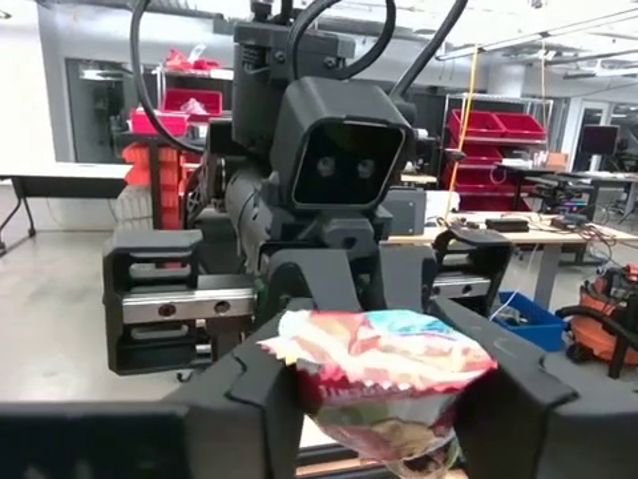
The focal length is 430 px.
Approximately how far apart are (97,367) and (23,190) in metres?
2.418

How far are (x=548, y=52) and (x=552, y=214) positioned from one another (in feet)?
10.290

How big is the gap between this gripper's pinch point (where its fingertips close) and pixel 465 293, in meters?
0.129

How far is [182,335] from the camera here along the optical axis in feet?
0.588

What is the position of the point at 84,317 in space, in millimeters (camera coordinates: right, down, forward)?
(-1536, 510, 2828)

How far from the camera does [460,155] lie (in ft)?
14.924

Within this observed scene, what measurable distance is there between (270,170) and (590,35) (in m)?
6.139

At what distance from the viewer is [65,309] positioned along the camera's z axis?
2918mm

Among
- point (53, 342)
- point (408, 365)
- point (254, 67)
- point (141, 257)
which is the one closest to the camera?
point (408, 365)

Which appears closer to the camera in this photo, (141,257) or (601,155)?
(141,257)

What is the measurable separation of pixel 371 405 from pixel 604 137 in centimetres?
476.4

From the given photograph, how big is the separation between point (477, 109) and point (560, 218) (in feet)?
8.696

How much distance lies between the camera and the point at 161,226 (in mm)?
2414

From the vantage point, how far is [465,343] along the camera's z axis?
79 mm

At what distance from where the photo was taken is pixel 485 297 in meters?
0.224

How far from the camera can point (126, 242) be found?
15.9 cm

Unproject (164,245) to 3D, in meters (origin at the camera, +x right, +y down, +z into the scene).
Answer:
(-0.059, 0.002, 0.164)

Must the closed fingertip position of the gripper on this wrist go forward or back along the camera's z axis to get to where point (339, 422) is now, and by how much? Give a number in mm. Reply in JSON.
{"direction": "back", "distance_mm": 29}

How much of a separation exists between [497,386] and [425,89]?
206.85 inches

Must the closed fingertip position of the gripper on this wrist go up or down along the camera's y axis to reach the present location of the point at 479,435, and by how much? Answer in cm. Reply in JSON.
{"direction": "down", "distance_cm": 1.7}

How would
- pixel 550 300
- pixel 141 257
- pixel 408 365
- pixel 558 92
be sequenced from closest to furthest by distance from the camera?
pixel 408 365 < pixel 141 257 < pixel 550 300 < pixel 558 92

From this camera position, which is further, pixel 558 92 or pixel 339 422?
pixel 558 92

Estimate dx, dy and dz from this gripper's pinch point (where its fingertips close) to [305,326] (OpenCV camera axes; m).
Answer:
(-0.016, -0.002, -0.023)

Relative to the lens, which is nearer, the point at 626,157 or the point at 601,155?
the point at 601,155

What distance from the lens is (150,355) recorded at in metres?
0.173

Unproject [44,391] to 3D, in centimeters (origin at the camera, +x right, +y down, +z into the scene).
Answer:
(-133.2, 73.9, 209.1)

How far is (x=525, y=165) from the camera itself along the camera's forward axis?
4431 mm
